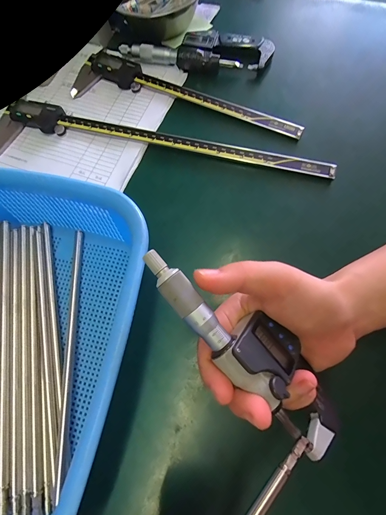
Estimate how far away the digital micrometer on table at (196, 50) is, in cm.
34.5
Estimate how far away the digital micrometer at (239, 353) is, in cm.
17.4
